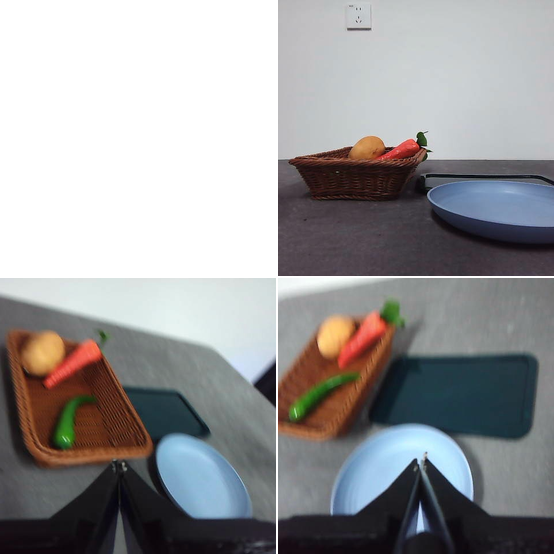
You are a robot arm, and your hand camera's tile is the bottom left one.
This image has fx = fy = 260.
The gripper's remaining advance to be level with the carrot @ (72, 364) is 38.6 cm.
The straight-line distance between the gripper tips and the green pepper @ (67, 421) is 27.5 cm.
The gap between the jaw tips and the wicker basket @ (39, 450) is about 20.4 cm.
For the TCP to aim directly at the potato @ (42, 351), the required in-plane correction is 13.0 cm to the left and 2.0 cm up.
